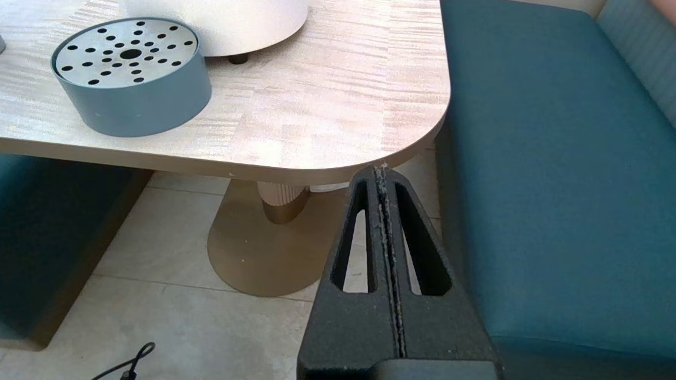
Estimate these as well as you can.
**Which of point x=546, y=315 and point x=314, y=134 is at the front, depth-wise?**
point x=314, y=134

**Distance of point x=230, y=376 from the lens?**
~859 mm

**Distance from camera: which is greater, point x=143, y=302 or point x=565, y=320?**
point x=143, y=302

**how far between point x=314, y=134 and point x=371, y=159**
~57 mm

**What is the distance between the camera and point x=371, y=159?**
~313 mm

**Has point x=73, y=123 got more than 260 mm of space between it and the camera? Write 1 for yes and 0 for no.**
1

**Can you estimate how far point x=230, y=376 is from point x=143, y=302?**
~306 mm

